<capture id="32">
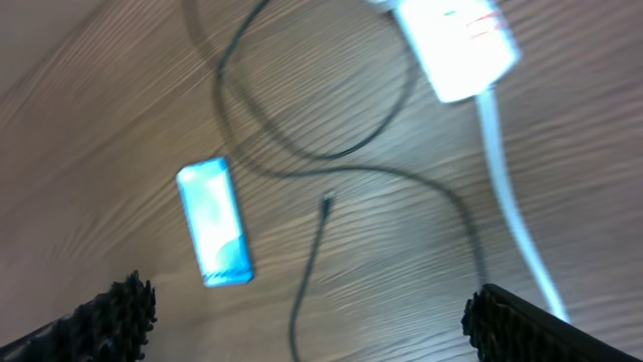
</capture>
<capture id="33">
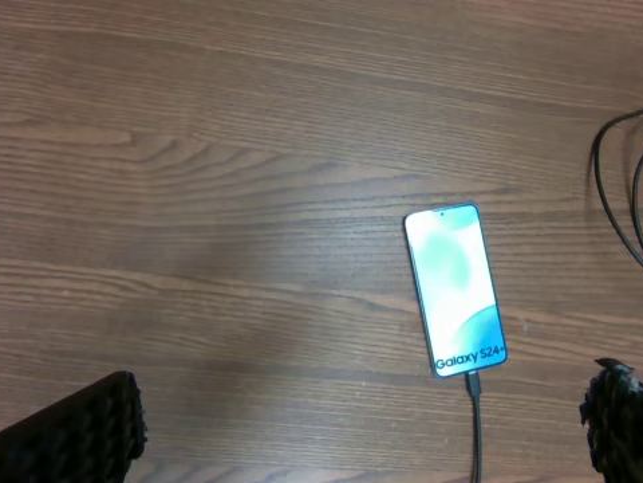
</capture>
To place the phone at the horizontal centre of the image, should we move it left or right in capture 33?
left

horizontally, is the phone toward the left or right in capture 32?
left

